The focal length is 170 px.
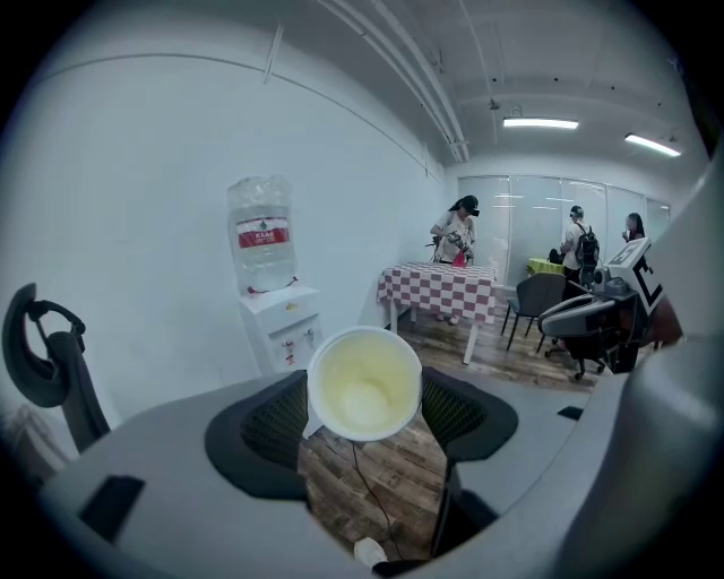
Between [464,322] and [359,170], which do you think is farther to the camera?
[464,322]

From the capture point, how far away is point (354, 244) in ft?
4.059

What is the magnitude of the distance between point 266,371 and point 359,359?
2.679ft

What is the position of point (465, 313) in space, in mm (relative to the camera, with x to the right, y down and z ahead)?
(738, 180, 1117)

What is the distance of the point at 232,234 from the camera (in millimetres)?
528

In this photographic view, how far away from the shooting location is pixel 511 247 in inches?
104.43

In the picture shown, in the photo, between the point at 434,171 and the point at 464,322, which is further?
the point at 434,171

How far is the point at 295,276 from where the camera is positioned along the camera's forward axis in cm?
73.4

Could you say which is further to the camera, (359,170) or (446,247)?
(446,247)

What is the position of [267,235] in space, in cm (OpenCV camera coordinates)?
(-33.3, -18.6, 54.0)

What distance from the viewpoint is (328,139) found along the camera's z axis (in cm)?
88.4

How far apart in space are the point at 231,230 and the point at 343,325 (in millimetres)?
956

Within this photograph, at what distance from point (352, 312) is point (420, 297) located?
1.818 feet

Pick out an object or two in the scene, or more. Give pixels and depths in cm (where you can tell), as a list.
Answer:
- yellow paper cup (363, 382): 10.2 cm
- white water dispenser (278, 327)

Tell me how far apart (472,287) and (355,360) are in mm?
1209

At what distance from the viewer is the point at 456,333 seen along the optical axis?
65.84 inches

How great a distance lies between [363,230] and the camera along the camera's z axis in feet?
4.237

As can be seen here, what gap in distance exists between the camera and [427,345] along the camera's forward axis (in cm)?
153.2
